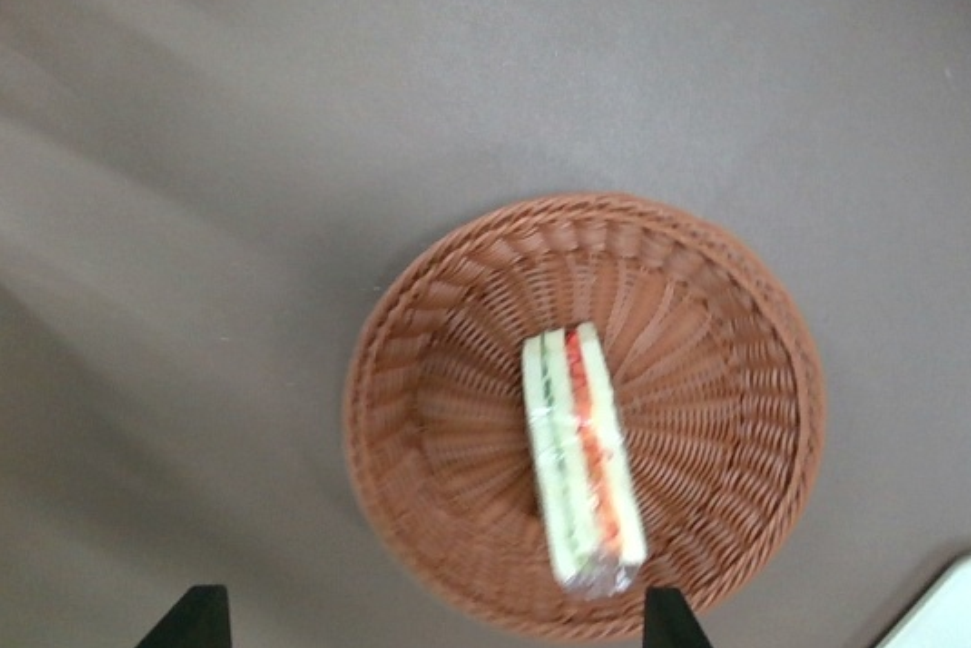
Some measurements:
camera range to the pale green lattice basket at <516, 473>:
can't see any pale green lattice basket
